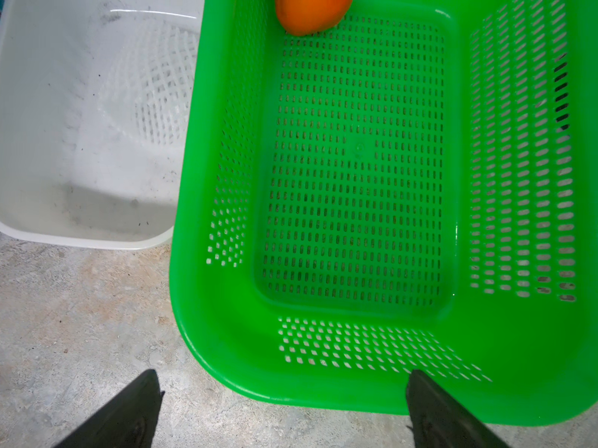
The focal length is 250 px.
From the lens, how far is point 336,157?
0.256 meters

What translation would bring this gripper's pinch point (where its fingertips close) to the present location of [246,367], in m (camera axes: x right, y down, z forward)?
(-0.023, 0.020, 0.043)

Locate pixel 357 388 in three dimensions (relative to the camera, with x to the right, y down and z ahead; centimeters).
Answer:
(3.2, 8.5, 13.8)

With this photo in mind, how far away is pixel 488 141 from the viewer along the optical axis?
0.797 feet

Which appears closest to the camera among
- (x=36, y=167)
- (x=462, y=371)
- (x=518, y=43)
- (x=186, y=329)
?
(x=186, y=329)

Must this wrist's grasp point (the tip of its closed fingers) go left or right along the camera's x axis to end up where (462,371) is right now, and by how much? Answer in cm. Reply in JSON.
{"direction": "right", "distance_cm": 11.2}

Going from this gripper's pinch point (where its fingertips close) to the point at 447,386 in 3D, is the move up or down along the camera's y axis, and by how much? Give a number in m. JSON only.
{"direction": "down", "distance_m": 0.032}

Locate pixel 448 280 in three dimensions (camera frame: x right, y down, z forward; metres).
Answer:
(0.141, 0.051, 0.250)

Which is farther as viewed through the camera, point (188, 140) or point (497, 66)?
point (497, 66)

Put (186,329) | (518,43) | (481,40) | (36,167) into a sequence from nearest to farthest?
(186,329) → (36,167) → (518,43) → (481,40)

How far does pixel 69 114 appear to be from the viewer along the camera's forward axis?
0.223 meters

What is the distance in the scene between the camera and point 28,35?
0.187 m

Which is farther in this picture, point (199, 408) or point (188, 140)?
point (199, 408)

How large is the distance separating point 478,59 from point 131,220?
0.364 metres

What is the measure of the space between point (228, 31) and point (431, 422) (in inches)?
8.33

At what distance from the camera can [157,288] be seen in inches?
8.82

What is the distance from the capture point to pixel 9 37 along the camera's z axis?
17.5 centimetres

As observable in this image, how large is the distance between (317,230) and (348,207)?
1.47 inches

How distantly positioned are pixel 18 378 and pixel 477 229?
1.405 feet

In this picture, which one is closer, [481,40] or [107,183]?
[107,183]

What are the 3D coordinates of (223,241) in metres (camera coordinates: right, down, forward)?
(-0.054, 0.012, 0.171)

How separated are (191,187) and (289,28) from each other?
7.67 inches

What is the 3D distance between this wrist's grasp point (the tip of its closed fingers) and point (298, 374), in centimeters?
5.2

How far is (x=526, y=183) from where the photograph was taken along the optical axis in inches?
8.22

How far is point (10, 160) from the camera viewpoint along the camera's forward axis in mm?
176

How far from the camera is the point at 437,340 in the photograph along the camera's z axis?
0.215 metres

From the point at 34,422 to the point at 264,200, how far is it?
273mm
